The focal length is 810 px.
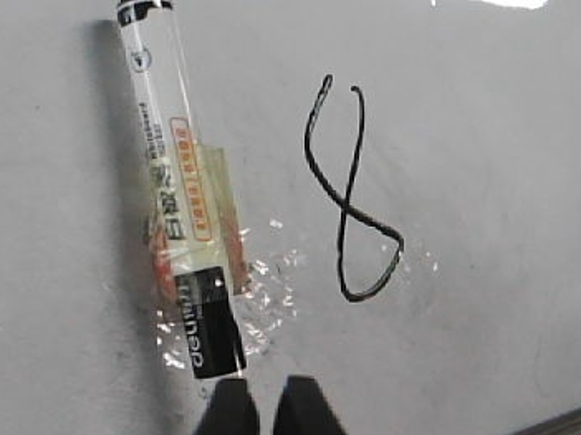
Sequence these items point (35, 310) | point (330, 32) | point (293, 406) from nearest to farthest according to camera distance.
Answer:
1. point (293, 406)
2. point (35, 310)
3. point (330, 32)

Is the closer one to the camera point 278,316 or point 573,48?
point 278,316

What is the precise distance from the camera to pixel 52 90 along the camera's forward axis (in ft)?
0.713

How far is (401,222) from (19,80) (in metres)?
0.153

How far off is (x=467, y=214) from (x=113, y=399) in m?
0.174

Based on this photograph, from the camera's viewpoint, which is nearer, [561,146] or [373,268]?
[373,268]

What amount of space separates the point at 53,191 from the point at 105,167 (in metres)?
0.017

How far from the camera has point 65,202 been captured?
0.217 m

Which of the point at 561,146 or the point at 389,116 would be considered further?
the point at 561,146

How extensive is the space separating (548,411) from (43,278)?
0.793 ft

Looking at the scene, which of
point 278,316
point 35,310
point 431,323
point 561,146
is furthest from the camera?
point 561,146

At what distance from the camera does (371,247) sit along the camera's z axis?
0.972 ft

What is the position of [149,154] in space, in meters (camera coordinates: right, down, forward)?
(-0.038, -0.017, 0.218)

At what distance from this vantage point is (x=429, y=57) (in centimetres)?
32.9

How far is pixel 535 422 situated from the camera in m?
0.354

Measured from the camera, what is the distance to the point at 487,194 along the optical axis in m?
0.348

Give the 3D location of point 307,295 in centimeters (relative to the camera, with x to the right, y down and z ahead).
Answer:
(0.6, 2.6, 27.4)

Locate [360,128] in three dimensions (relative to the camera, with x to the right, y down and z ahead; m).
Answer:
(0.025, -0.033, 0.298)

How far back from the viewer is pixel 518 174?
0.365m

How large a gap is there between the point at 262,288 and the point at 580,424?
7.57 inches

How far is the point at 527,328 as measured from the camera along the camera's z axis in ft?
1.173

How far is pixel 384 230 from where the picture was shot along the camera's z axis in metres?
0.302

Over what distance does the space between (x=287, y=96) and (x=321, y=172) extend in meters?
0.029
